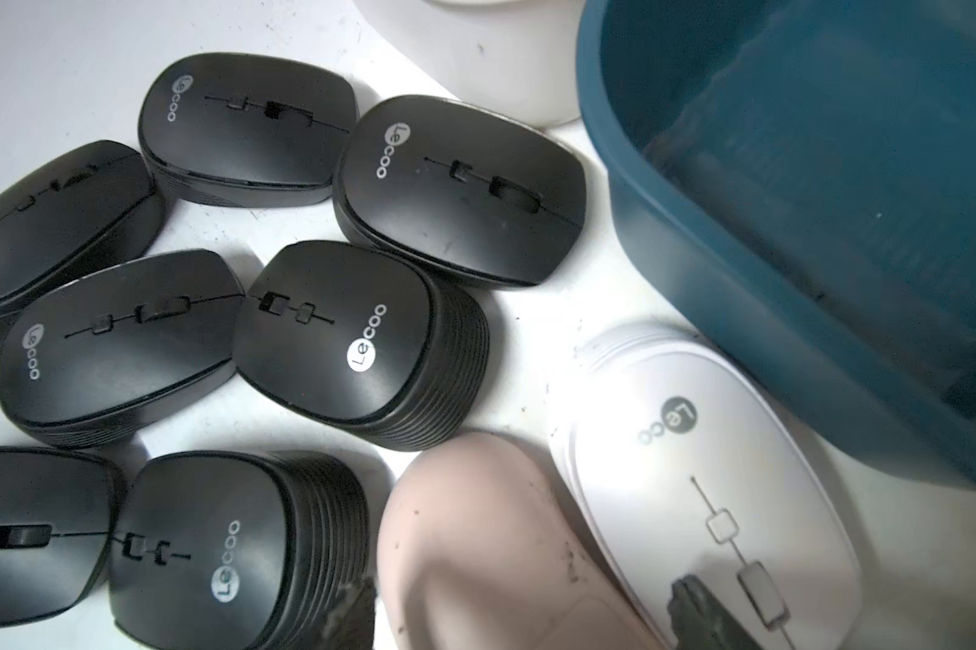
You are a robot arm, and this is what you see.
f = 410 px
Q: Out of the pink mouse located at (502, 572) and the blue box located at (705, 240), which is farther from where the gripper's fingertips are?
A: blue box
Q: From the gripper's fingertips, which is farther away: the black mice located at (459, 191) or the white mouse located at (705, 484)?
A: black mice
